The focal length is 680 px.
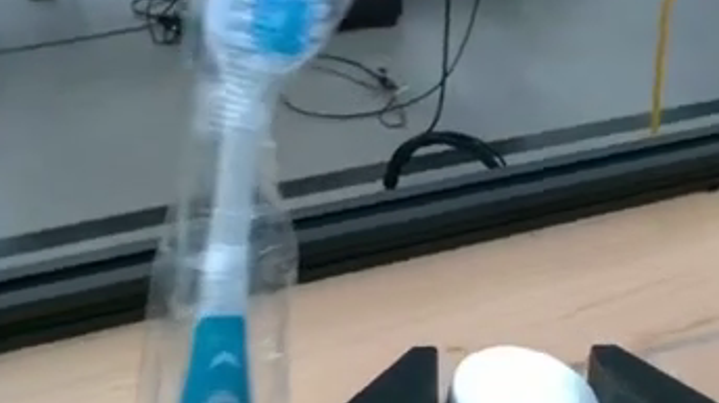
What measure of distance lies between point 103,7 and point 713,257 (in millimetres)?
2652

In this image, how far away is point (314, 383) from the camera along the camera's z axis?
21.0 cm

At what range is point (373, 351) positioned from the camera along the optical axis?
0.22m

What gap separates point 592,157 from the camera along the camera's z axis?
0.26 meters

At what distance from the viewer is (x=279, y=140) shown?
6.095ft

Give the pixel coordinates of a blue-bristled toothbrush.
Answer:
(239, 182)

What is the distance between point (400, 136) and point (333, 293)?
1.60 metres

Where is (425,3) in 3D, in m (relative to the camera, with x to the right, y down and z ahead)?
(0.245, -0.710, 2.477)

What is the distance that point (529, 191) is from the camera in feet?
0.81

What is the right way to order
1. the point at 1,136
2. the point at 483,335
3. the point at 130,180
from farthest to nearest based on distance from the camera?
1. the point at 1,136
2. the point at 130,180
3. the point at 483,335

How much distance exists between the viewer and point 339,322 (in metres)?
0.23

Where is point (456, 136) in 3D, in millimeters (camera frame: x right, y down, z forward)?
(204, -133, 1400)

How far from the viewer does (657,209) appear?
262 mm

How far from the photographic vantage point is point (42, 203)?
5.652ft

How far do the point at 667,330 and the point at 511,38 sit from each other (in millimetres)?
2137

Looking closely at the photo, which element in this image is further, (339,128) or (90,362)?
(339,128)

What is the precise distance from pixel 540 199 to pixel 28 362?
18.1 cm

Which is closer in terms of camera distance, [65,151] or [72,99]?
[65,151]
